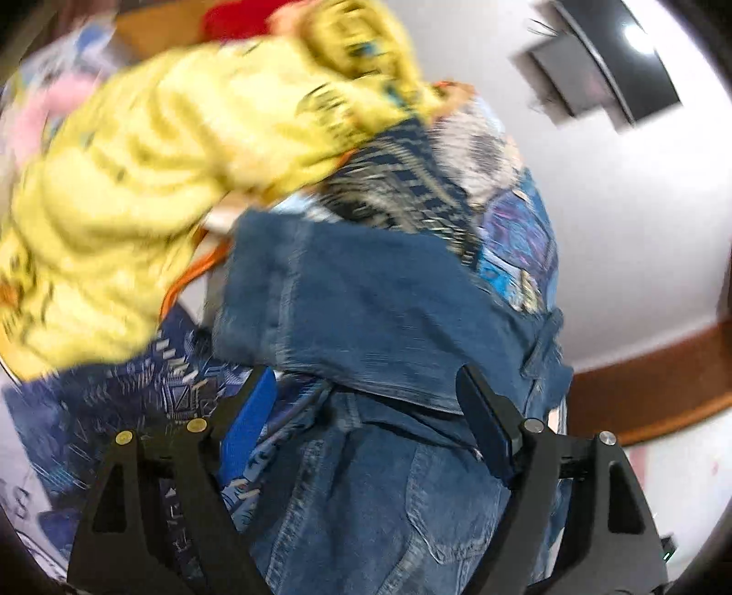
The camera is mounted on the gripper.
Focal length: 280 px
Depth to pixel (393, 89), please. Give it in centimeters. Digits only. 28.7
What's the distance to pixel (162, 118) from the camera position? Give it in centimeters. Digits only. 14.4
Distance of pixel (380, 59) relative to pixel (393, 89)? Give it in centimeters. Digits only. 4.8
Is pixel (209, 90) at less than 33 cm from the camera? yes
Depth-wise, pixel (535, 162) or pixel (380, 59): which comes first? pixel (380, 59)
